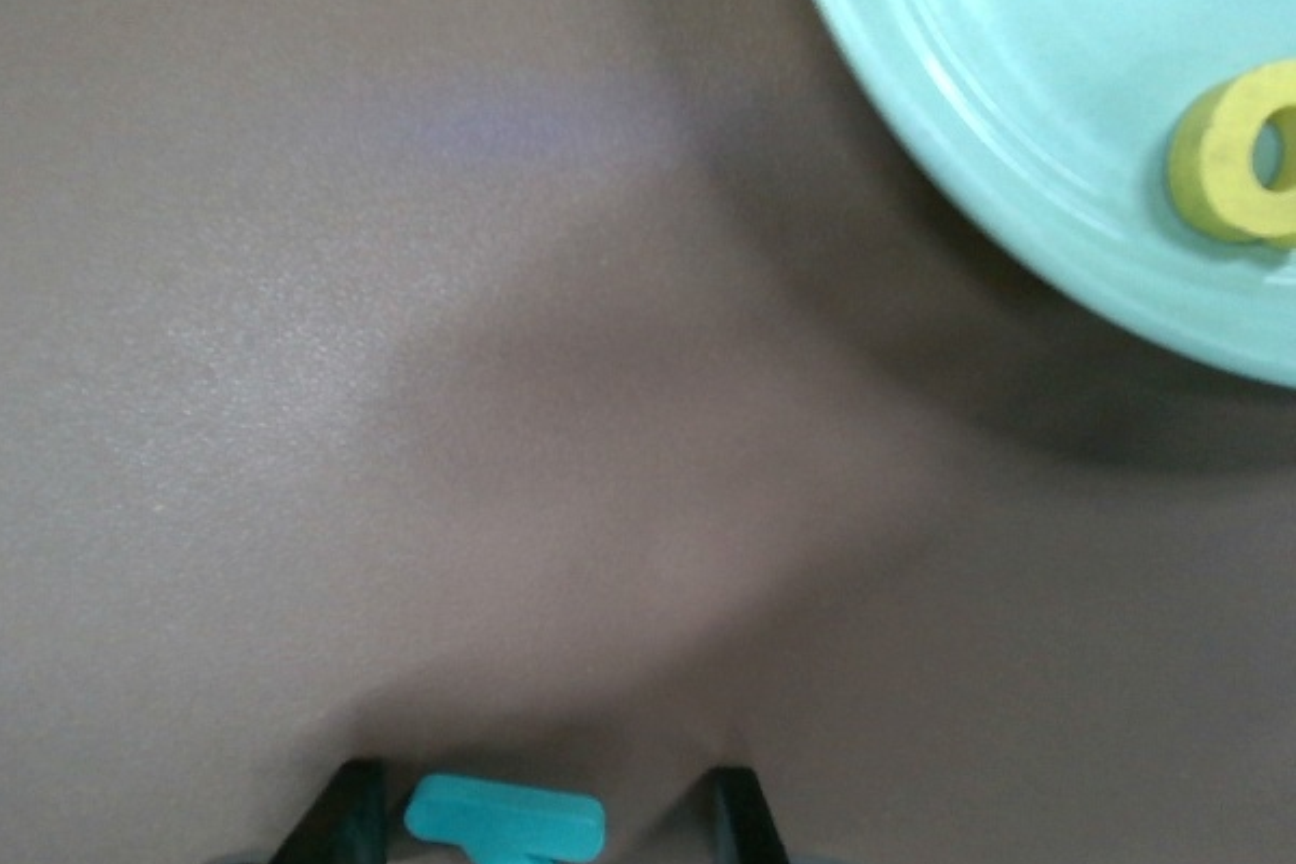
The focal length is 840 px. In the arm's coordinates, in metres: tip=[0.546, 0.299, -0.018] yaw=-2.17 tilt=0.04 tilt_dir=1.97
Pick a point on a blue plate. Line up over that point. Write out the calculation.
Blue plate: pixel (1033, 93)
Spot straight below the gripper: (555, 806)
Error right in the picture: about 0.075 m
Error up in the picture: about 0.124 m
Picture right, in the arm's axes = (cos(yaw), sin(yaw)) = (cos(-2.17), sin(-2.17)) = (-0.564, -0.826)
Picture up, in the arm's axes = (-sin(yaw), cos(yaw)) = (0.826, -0.564)
Move = error right * picture right + error up * picture up = 0.075 * (-0.564, -0.826) + 0.124 * (0.826, -0.564) = (0.060, -0.132) m
Goal = tip + move = (0.546, 0.299) + (0.060, -0.132) = (0.606, 0.167) m
Distance to move = sqrt(0.060^2 + (-0.132)^2) = 0.145 m
Lined up to begin with (within 0.02 m)? 0.145 >= 0.02, so no
